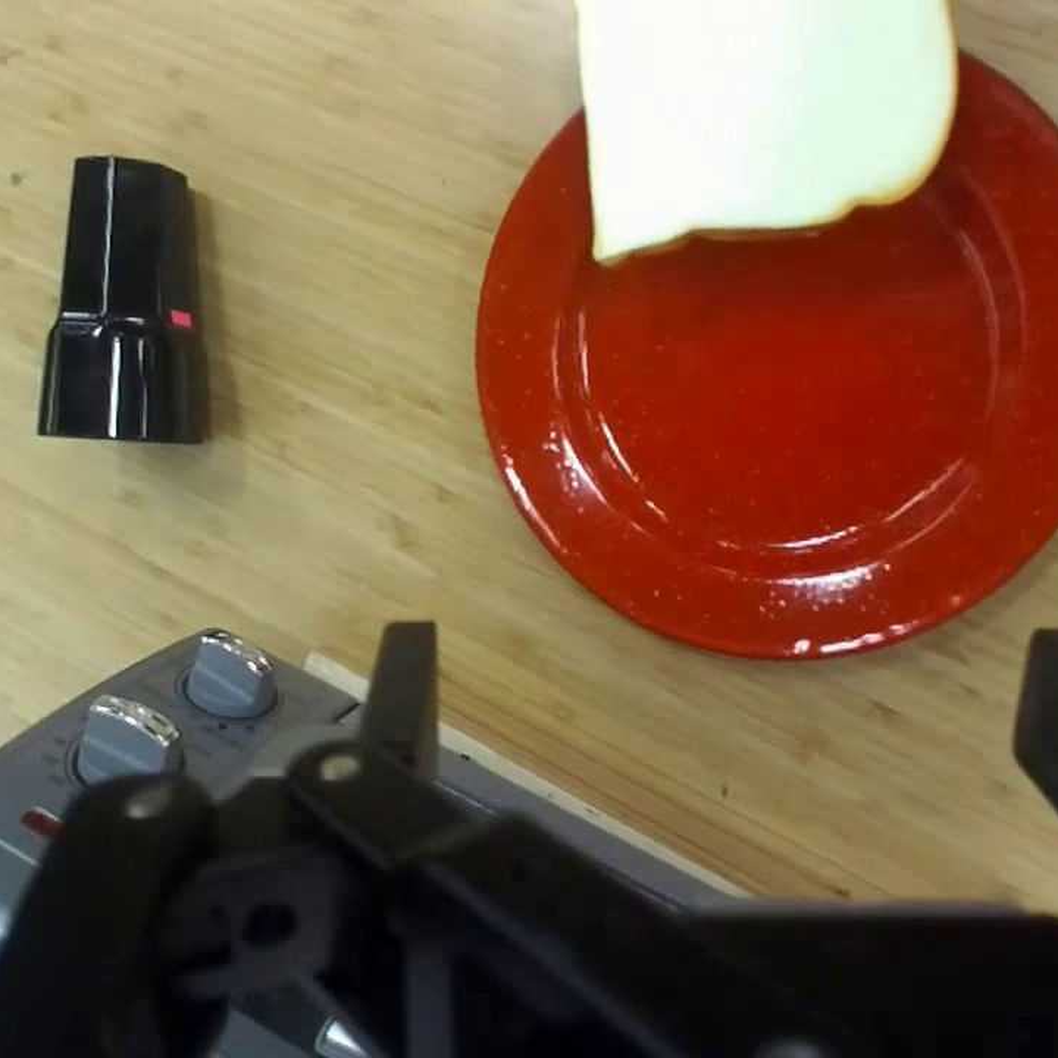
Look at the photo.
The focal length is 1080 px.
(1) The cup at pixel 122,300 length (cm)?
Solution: 13.0 centimetres
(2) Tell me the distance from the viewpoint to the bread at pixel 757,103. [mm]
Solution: 388 millimetres
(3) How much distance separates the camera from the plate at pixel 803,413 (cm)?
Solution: 45.7 centimetres
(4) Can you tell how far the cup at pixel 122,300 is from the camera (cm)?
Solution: 49.7 centimetres
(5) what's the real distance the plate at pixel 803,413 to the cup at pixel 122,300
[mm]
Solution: 311 millimetres
